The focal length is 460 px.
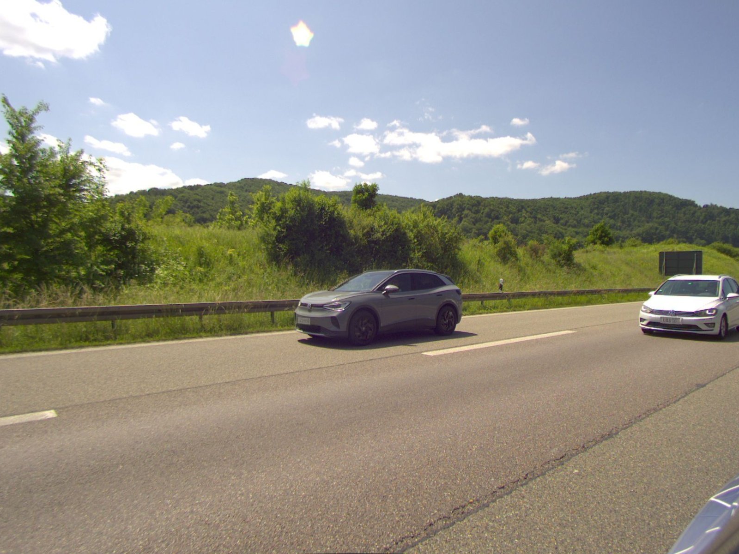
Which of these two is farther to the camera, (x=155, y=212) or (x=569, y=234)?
(x=569, y=234)

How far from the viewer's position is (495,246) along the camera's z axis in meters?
30.3

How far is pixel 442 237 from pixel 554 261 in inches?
483

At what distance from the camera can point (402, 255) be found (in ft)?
76.5

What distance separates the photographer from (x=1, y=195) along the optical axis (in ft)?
39.8

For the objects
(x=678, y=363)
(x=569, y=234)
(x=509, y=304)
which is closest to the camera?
(x=678, y=363)

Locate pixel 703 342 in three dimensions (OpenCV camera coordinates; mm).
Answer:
(7562, 1418, 10613)

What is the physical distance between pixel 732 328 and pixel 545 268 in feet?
61.2

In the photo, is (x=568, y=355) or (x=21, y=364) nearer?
(x=21, y=364)

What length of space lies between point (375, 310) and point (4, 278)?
11.9 metres

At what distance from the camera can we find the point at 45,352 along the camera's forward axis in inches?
334

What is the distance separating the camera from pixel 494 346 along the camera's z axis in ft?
31.8

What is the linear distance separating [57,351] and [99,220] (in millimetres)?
9259

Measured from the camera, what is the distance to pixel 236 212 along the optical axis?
28120mm

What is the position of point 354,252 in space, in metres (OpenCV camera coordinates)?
(-0.71, -1.09, 21.26)

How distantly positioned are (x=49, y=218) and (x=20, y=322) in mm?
6450

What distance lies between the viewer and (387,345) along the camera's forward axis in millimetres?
9545

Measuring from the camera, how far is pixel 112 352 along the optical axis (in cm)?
848

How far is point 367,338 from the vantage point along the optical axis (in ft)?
31.9

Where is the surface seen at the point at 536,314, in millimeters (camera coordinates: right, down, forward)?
(6229, 1347, 17385)

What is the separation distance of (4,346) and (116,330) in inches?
78.4

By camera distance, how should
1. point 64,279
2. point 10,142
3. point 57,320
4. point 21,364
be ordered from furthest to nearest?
point 64,279 > point 10,142 > point 57,320 > point 21,364

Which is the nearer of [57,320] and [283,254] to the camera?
[57,320]
